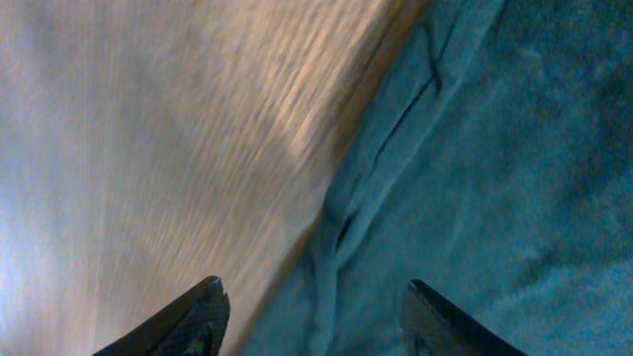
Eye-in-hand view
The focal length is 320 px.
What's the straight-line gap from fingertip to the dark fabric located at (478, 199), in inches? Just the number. 2.9
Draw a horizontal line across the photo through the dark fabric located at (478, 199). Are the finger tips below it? yes
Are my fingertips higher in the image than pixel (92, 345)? yes
